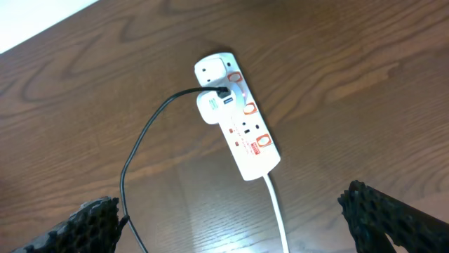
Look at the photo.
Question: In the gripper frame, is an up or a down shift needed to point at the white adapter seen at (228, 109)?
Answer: Down.

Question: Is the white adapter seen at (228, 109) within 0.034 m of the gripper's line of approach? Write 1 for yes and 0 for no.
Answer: 0

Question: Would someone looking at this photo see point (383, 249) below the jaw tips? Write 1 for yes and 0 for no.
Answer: 1.

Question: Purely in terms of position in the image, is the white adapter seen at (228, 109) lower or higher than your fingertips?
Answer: Higher.

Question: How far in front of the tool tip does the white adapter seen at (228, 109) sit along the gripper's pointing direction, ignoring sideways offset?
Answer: 0.237 m forward.

